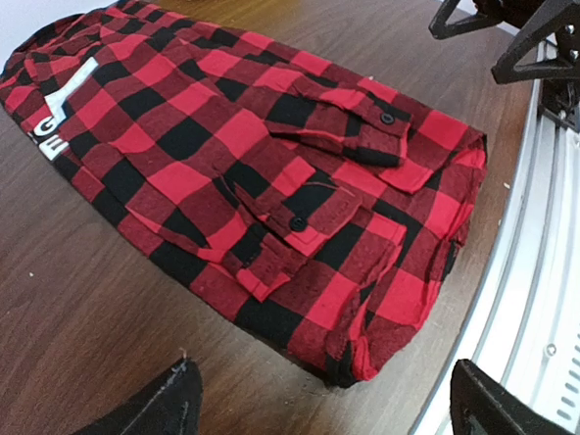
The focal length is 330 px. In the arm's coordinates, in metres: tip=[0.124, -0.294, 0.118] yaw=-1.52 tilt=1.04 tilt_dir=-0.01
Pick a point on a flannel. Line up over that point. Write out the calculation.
Flannel: at (301, 194)
Going straight down, the gripper lands at: (307, 395)
Gap right in the image: about -0.009 m
Gap up in the image: about 0.133 m
Image right, in the arm's axes = (cos(yaw), sin(yaw)) = (cos(-1.52), sin(-1.52)) = (0.051, -0.999)
Image up, in the arm's axes = (-sin(yaw), cos(yaw)) = (0.999, 0.051)
Move = gap right * image right + gap up * image up = -0.009 * (0.051, -0.999) + 0.133 * (0.999, 0.051) = (0.132, 0.016) m
Target = tip + move = (0.124, -0.294) + (0.132, 0.016) = (0.256, -0.278) m
Distance to move = sqrt(0.132^2 + 0.016^2) = 0.133 m
Lined up already (within 0.02 m)? 0.133 >= 0.02, so no
